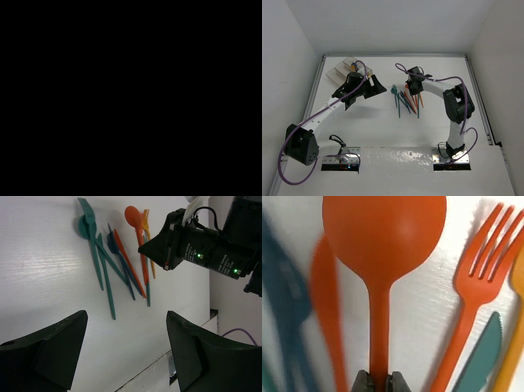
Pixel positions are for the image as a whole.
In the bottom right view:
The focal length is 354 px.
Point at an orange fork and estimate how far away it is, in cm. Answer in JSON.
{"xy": [481, 271], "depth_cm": 16.9}
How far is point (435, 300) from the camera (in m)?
0.175
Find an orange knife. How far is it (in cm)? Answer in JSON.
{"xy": [325, 299], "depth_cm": 17.5}
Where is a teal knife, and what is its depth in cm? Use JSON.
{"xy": [481, 353], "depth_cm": 18.4}
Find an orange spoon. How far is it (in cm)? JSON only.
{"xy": [381, 206], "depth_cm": 11.3}
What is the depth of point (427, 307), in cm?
17.7
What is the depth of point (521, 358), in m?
0.185
